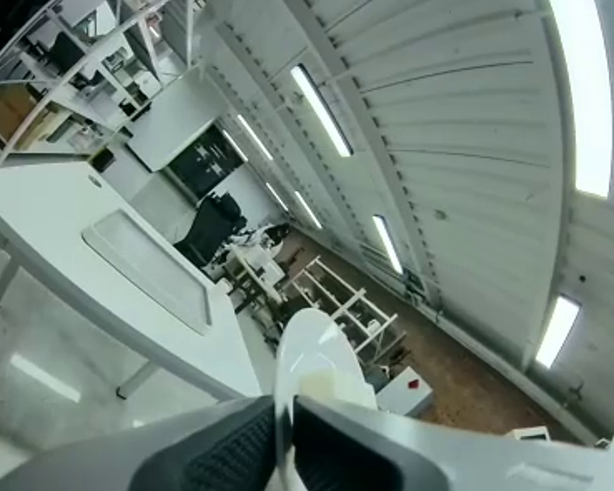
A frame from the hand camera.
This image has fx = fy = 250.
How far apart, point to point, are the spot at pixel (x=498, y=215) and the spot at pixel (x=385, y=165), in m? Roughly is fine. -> 1.20
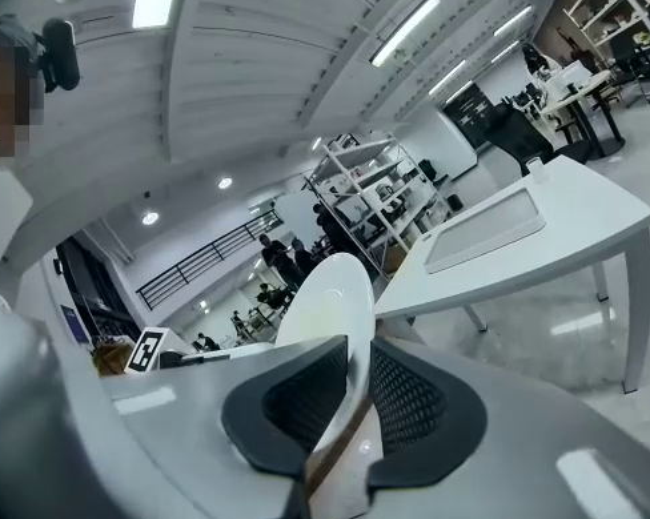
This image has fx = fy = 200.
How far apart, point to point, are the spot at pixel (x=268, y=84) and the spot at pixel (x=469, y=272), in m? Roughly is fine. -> 2.34
